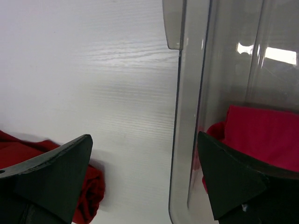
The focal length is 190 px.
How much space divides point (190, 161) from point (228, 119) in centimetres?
7.7

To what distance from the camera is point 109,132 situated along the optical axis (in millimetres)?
263

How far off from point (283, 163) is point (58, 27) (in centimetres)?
30.4

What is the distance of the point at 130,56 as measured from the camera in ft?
0.729

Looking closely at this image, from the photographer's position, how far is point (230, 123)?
18.2 centimetres

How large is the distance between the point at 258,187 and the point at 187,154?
16.5 centimetres

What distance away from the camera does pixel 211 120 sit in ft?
0.690

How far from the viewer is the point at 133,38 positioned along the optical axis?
0.215 m

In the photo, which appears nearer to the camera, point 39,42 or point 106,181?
point 39,42

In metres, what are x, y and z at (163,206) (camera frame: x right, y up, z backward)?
(0.020, -0.137, -0.270)

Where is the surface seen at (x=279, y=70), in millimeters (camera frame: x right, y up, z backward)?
(126, 42, -178)

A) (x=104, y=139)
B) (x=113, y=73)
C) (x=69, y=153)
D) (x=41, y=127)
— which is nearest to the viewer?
(x=69, y=153)

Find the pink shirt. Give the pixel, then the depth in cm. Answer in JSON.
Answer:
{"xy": [262, 136], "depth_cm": 17.4}

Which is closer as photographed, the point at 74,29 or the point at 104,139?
the point at 74,29

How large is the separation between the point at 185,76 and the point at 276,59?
8.8 cm

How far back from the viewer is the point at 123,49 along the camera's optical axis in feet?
0.730

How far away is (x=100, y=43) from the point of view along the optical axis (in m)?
0.230

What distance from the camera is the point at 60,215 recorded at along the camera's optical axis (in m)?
0.097
